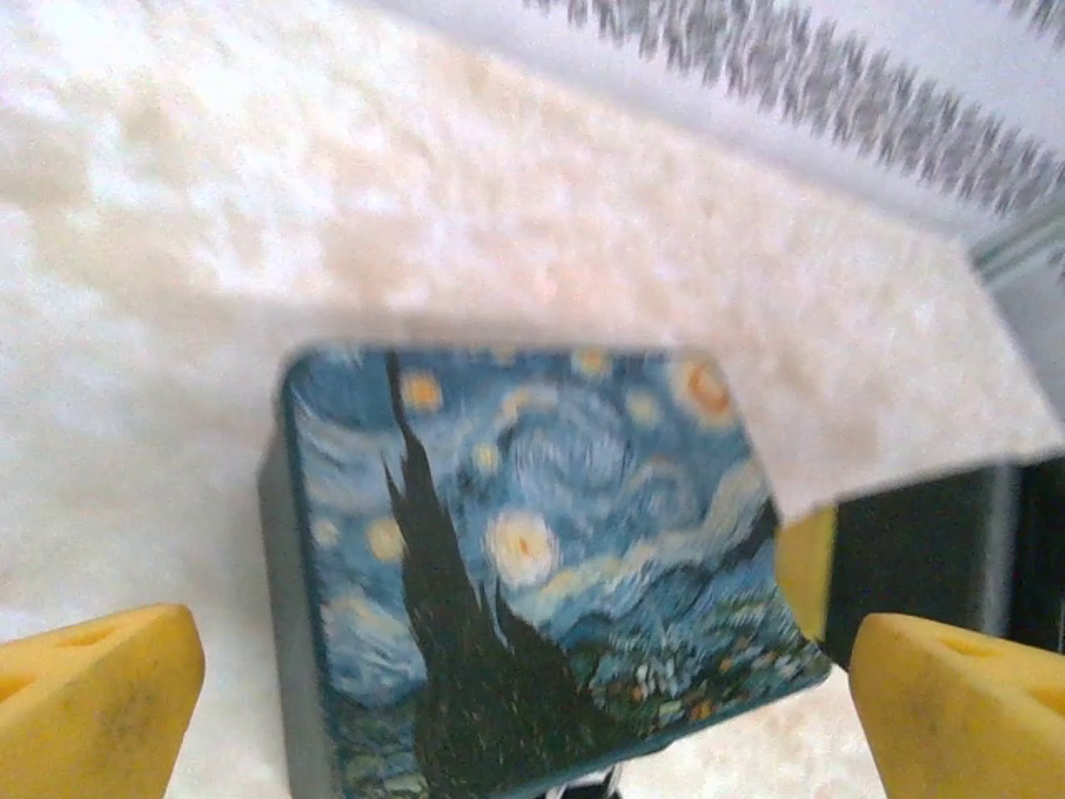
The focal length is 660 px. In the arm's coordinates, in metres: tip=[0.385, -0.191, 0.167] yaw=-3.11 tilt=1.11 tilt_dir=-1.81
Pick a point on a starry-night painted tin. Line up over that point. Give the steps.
Starry-night painted tin: at (520, 541)
Going straight down, the gripper lands at: (365, 716)
Offset right in the image ≈ 0.039 m
Offset up in the image ≈ 0.049 m
Image right, in the arm's axes = (cos(yaw), sin(yaw)) = (cos(-3.11), sin(-3.11)) = (-1.000, -0.032)
Image up, in the arm's axes = (-sin(yaw), cos(yaw)) = (0.032, -1.000)
Move = offset right * image right + offset up * image up = 0.039 * (-1.000, -0.032) + 0.049 * (0.032, -1.000) = (-0.037, -0.050) m
Goal = tip + move = (0.385, -0.191) + (-0.037, -0.050) = (0.348, -0.241) m
Length of the move = sqrt((-0.037)^2 + (-0.050)^2) = 0.062 m
Lined up to begin with (within 0.02 m)? 0.062 >= 0.02, so no
